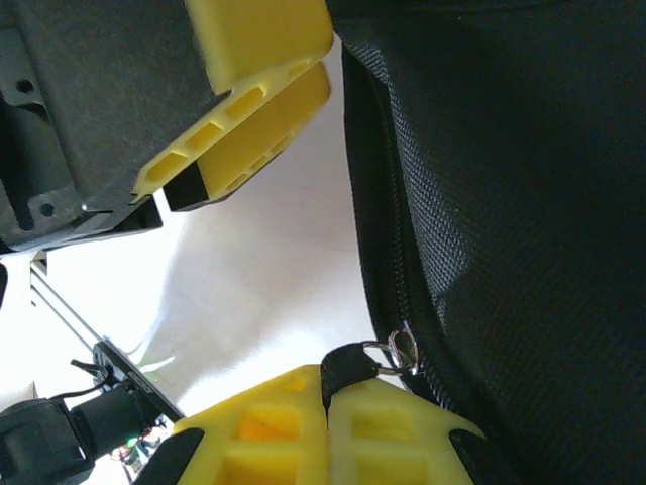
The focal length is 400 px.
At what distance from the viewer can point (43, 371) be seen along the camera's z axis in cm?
66.3

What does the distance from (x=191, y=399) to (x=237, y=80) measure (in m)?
0.392

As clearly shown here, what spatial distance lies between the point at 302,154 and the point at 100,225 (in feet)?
0.612

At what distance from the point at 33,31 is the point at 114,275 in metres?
0.429

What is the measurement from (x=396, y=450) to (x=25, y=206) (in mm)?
92

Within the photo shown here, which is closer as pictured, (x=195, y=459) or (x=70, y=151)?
(x=195, y=459)

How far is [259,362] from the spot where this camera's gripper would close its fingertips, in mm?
250

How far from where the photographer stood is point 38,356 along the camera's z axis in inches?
26.07

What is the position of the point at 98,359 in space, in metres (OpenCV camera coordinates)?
(-0.286, 0.150, 0.506)

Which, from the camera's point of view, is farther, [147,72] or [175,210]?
[175,210]

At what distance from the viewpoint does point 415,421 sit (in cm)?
6.8

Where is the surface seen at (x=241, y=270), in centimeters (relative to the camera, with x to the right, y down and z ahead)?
(-6.5, 2.3, 32.4)

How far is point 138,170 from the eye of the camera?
80 millimetres

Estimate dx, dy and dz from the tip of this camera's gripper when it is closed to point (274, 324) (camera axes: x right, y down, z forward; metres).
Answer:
(-0.038, 0.031, 0.218)

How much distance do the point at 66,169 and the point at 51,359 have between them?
26.96 inches

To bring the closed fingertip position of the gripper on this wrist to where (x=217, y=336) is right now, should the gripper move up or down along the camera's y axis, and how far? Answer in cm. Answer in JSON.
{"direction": "down", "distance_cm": 5.2}

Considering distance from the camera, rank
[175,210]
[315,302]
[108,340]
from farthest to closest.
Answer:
[108,340], [315,302], [175,210]

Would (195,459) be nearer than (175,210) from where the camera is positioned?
Yes

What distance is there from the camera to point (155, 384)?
17.30 inches

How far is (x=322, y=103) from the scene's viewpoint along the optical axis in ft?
0.488

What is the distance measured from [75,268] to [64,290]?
0.060 metres

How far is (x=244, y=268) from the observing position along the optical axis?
32.2cm

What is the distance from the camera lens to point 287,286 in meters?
0.297

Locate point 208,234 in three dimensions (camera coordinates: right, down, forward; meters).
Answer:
(-0.097, -0.007, 0.342)

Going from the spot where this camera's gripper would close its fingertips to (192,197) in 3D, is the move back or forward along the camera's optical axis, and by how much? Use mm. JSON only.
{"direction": "forward", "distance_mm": 60}

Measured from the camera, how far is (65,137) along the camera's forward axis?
7.9 cm

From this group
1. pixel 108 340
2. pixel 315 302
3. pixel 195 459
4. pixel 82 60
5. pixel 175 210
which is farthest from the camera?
pixel 108 340
